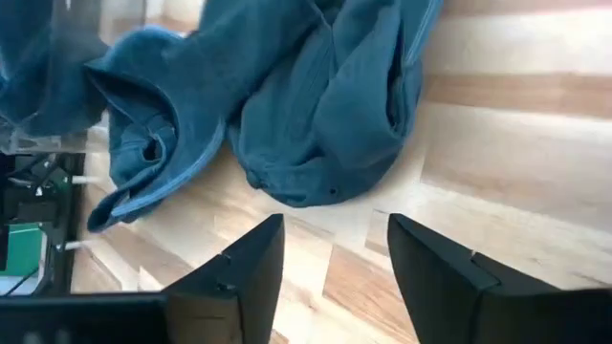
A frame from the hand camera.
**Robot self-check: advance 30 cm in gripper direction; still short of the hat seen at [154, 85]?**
No.

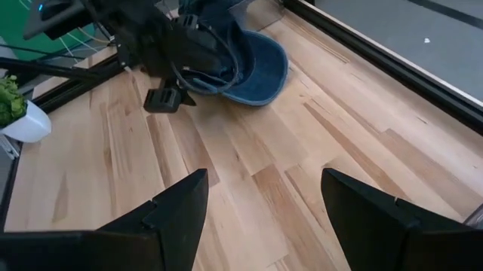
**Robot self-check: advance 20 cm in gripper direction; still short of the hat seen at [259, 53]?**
Yes.

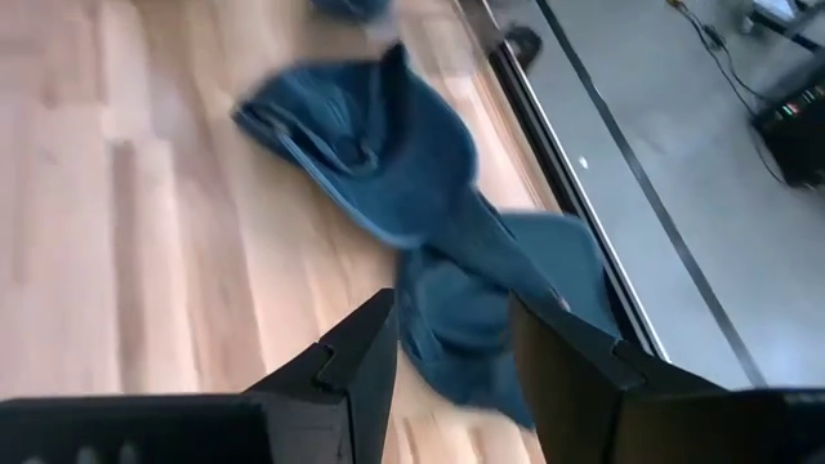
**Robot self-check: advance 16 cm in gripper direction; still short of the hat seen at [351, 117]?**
Yes.

